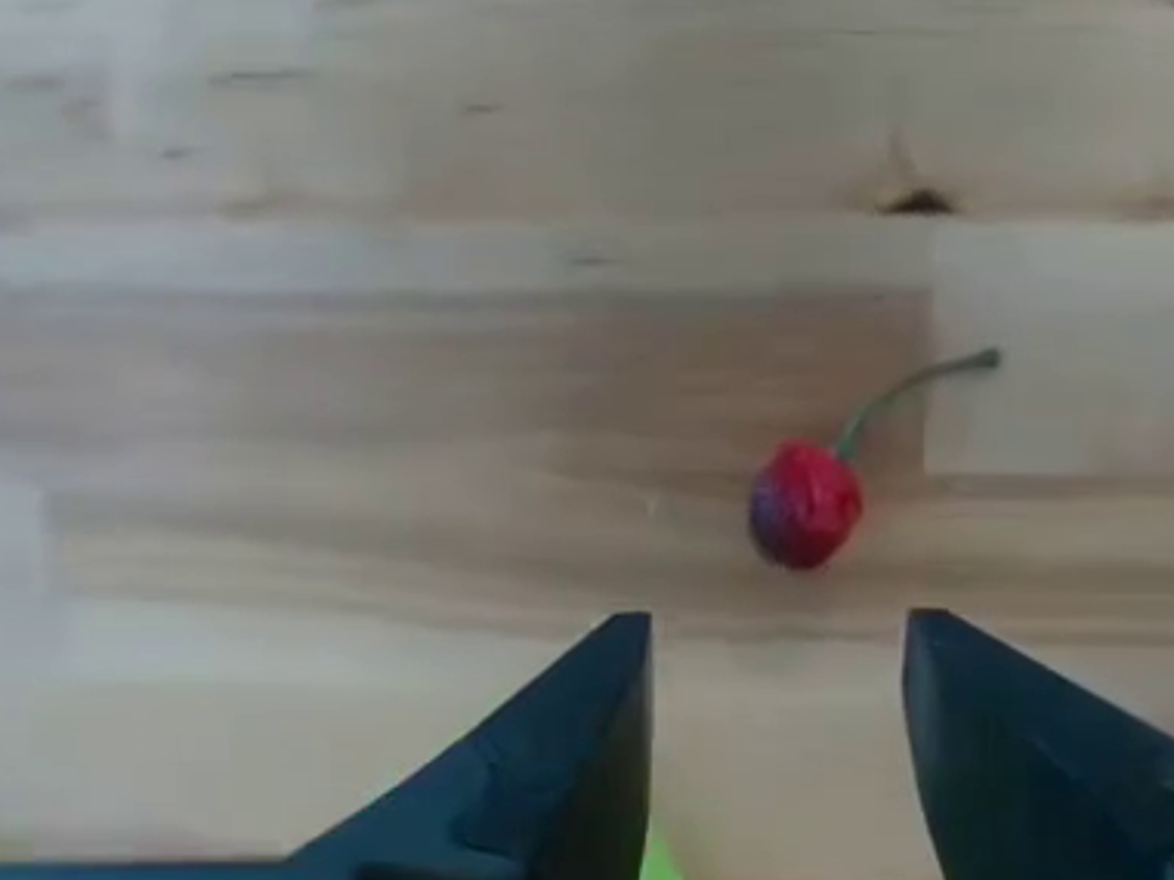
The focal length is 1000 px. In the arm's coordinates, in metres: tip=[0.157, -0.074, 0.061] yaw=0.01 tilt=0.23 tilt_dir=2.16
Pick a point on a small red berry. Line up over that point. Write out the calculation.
Small red berry: at (804, 511)
Going straight down, the gripper lands at: (810, 526)
Gap right in the image ≈ -0.001 m
Gap up in the image ≈ 0.003 m
Image right, in the arm's axes = (cos(yaw), sin(yaw)) = (cos(0.01), sin(0.01)) = (1.000, 0.010)
Image up, in the arm's axes = (-sin(yaw), cos(yaw)) = (-0.010, 1.000)
Move = gap right · image right + gap up · image up = -0.001 · (1.000, 0.010) + 0.003 · (-0.010, 1.000) = (-0.001, 0.003) m
Goal = tip + move = (0.157, -0.074) + (-0.001, 0.003) = (0.156, -0.071) m
Length of the move = √((-0.001)² + 0.003²) = 0.003 m
Lined up before moving (within 0.02 m)? 0.003 < 0.02, so yes
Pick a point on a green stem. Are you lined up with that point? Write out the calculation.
Green stem: at (980, 359)
Going straight down, the gripper lands at: (810, 526)
Gap right in the image ≈ 0.030 m
Gap up in the image ≈ 0.029 m
Image right, in the arm's axes = (cos(yaw), sin(yaw)) = (cos(0.01), sin(0.01)) = (1.000, 0.010)
Image up, in the arm's axes = (-sin(yaw), cos(yaw)) = (-0.010, 1.000)
Move = gap right · image right + gap up · image up = 0.030 · (1.000, 0.010) + 0.029 · (-0.010, 1.000) = (0.030, 0.029) m
Goal = tip + move = (0.157, -0.074) + (0.030, 0.029) = (0.187, -0.045) m
Length of the move = √(0.030² + 0.029²) = 0.042 m
Lined up (within 0.02 m)? 0.042 ≥ 0.02, so no
